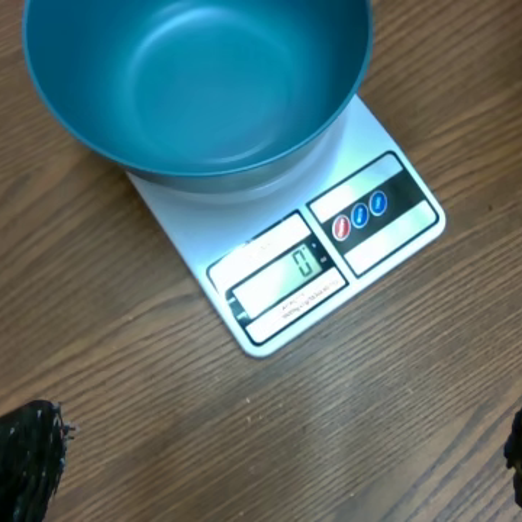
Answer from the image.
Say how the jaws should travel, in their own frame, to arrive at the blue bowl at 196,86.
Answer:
Left by 5.9 centimeters / up by 4.3 centimeters / forward by 23.3 centimeters
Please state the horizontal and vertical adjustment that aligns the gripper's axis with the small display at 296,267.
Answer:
Right by 0.2 centimeters / down by 5.5 centimeters
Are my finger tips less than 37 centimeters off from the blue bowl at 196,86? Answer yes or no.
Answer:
Yes
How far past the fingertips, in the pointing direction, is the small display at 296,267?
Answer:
~18.2 centimeters
